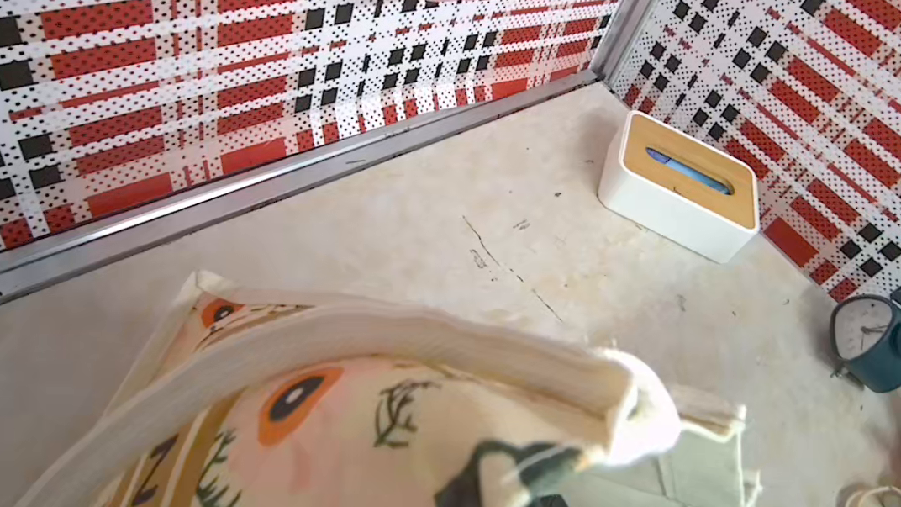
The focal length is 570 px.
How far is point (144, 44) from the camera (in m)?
0.430
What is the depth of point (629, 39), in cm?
88.5
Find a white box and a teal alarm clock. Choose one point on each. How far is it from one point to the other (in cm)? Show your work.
White box: at (698, 206), depth ≈ 64.8 cm
Teal alarm clock: at (877, 325), depth ≈ 61.4 cm
Gap in the image plane ≈ 21.7 cm
Depth gap = 64.8 - 61.4 = 3.4 cm
Straight-line distance = √(gap in the image plane² + depth gap²) = √(21.7² + 3.4²) = 22.0 cm
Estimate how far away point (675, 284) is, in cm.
64.4
